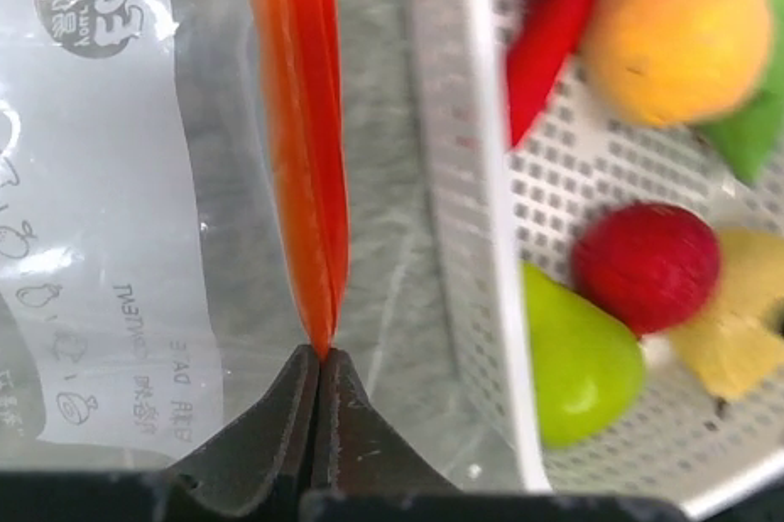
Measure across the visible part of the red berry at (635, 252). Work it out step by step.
Physical span: about 6.1 cm
Endpoints: (595, 223), (703, 302)
Apparent span = sqrt((703 - 595)^2 + (302 - 223)^2) = 134 px
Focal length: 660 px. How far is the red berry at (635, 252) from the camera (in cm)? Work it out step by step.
Depth = focal length * physical span / apparent span = 660 * 6.1 / 134 = 30.0 cm
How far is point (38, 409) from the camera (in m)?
0.260
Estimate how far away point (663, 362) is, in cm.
37.8
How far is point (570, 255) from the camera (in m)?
0.348
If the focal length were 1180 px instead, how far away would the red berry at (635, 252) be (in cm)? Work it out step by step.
Depth = focal length * physical span / apparent span = 1180 * 6.1 / 134 = 53.7 cm
